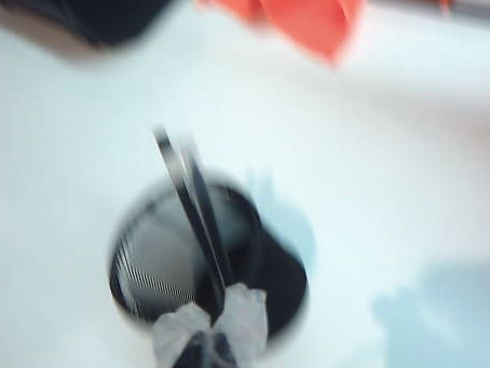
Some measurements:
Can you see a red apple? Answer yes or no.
No
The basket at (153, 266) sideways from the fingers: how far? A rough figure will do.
2 inches left
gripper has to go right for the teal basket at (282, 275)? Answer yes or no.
No teal basket in view
